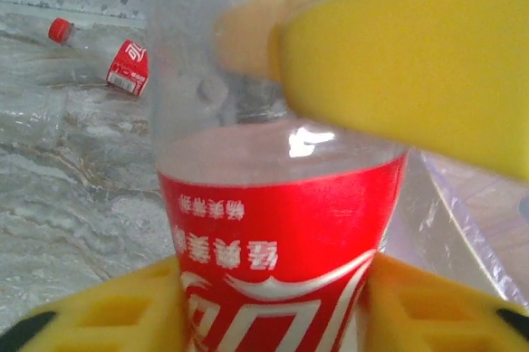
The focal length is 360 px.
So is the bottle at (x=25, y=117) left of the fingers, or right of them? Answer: left
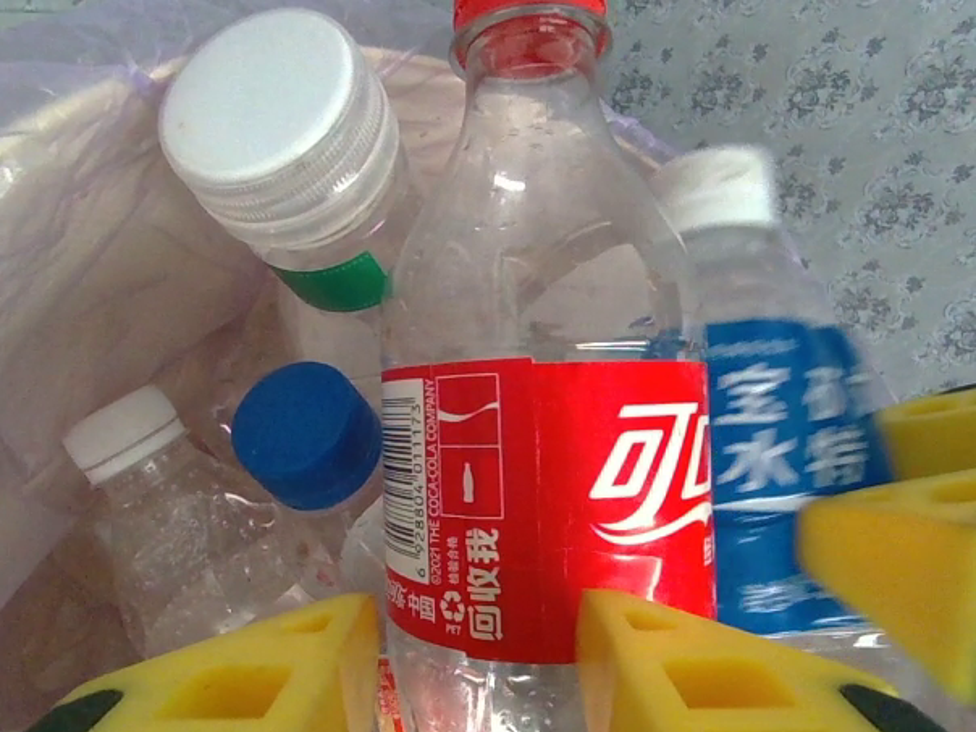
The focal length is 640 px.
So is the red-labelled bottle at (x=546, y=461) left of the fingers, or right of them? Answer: right
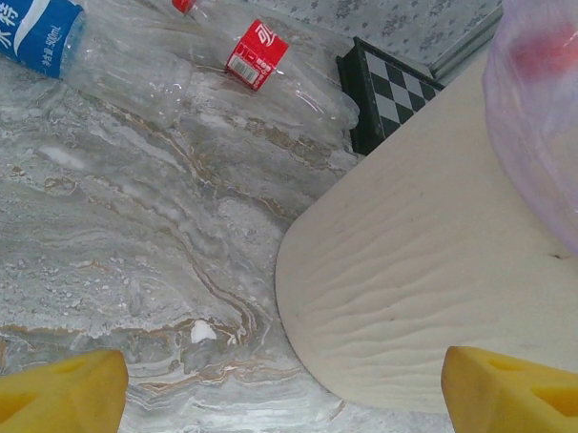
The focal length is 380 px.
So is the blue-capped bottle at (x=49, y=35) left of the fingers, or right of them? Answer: left
